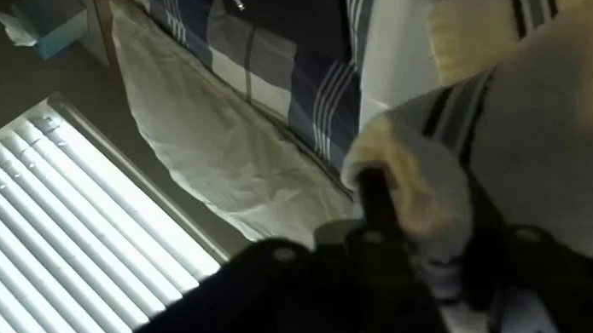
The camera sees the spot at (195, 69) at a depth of 110.3 cm.
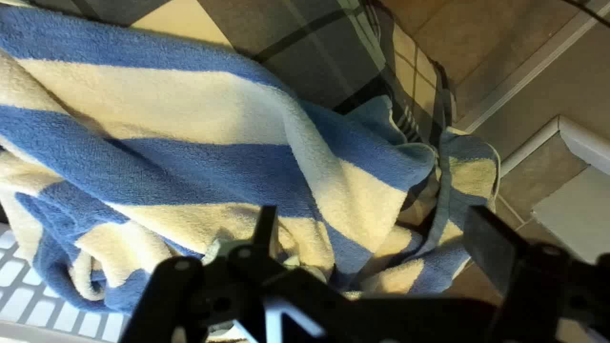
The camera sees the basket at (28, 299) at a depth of 48.5 cm.
